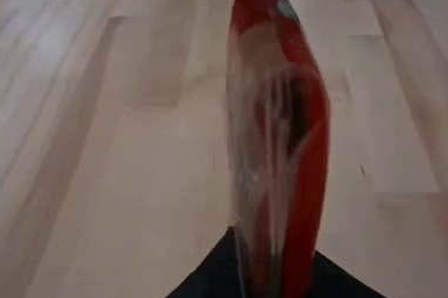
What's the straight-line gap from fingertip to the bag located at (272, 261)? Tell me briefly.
Right now, the bag located at (272, 261) is 3.5 centimeters from the gripper tips.
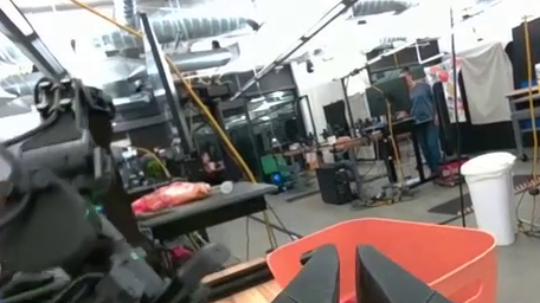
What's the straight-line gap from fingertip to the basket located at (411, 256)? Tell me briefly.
Right now, the basket located at (411, 256) is 42.9 centimeters from the gripper tips.
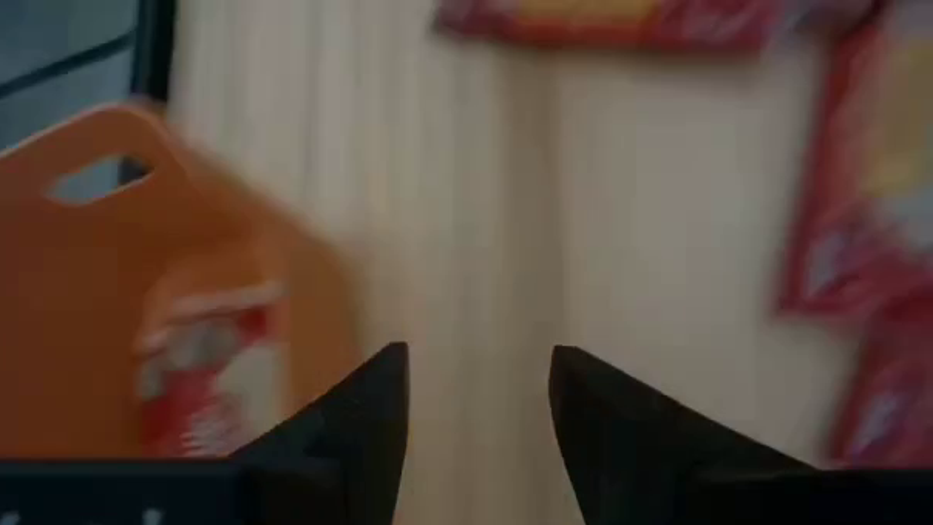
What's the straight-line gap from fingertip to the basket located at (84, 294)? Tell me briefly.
Right now, the basket located at (84, 294) is 27.4 centimeters from the gripper tips.
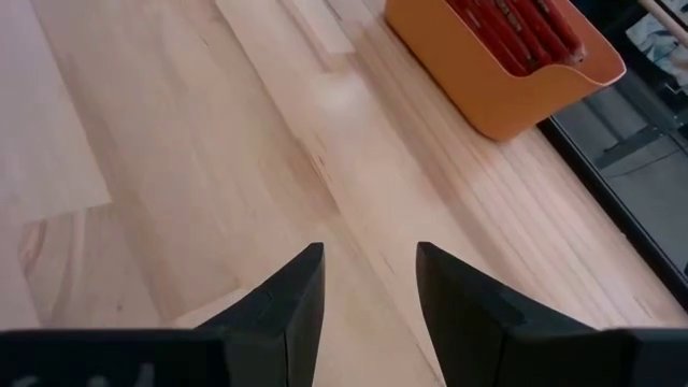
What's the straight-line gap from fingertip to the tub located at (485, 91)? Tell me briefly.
Right now, the tub located at (485, 91) is 33.6 centimeters from the gripper tips.
